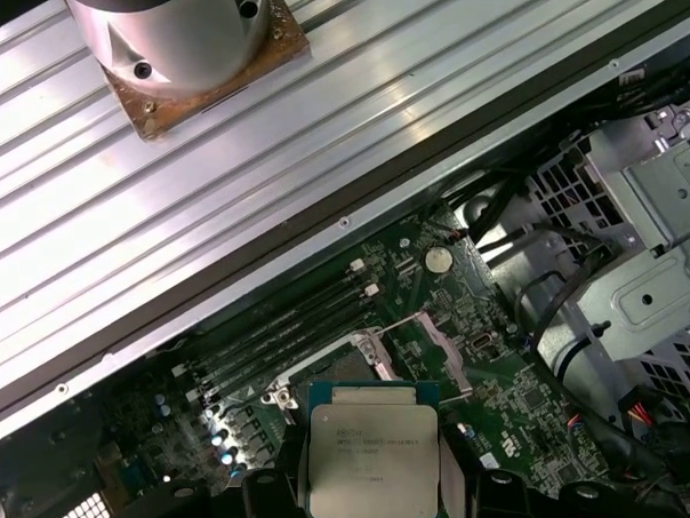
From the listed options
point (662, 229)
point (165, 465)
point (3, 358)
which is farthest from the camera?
point (3, 358)

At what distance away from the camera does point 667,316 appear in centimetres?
25.1

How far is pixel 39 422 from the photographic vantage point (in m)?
0.233

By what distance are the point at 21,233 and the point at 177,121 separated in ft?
0.516

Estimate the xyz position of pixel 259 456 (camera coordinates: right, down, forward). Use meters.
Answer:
(-0.061, 0.142, 0.321)

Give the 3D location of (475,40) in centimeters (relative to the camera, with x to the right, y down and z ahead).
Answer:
(10.9, -18.2, 37.5)

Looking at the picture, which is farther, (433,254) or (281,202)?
(281,202)

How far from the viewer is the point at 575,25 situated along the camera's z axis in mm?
371

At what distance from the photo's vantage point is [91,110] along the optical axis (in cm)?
37.5

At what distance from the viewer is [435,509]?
0.467 feet

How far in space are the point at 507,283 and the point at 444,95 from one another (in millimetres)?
160

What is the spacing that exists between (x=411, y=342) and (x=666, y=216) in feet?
0.586

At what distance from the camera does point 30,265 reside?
365 millimetres

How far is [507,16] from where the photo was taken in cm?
37.7

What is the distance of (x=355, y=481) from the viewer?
0.144m

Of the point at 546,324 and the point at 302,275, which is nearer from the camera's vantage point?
the point at 546,324

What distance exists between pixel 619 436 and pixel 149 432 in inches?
13.19

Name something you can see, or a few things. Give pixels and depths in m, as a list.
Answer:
- cpu (370,462): 0.145 m
